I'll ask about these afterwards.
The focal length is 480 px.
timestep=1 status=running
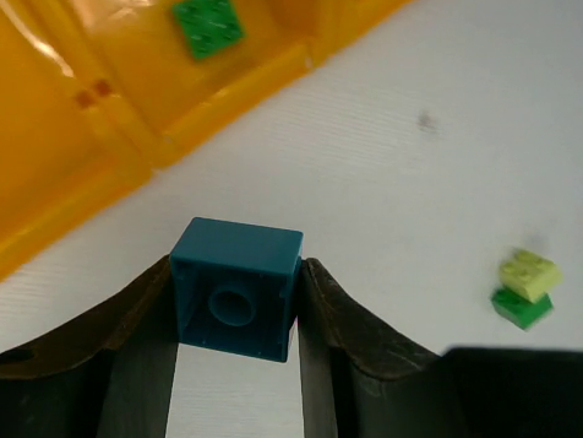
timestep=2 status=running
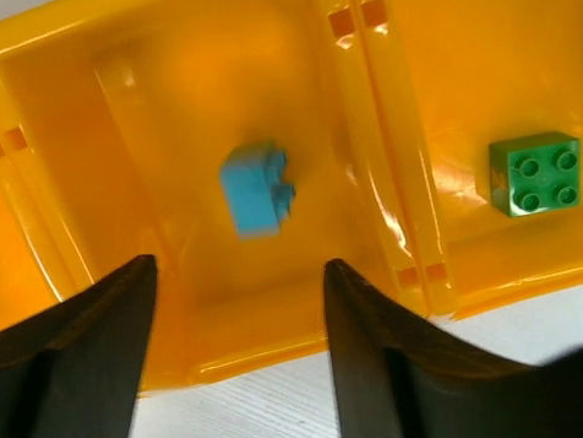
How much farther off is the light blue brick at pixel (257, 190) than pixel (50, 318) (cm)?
10.0
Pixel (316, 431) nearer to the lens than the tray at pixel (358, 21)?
no
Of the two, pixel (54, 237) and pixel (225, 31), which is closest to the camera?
pixel (54, 237)
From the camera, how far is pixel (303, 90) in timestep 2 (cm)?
22.0
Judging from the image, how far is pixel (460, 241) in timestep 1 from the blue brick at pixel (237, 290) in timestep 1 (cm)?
30.6
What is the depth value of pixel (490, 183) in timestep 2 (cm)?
23.6
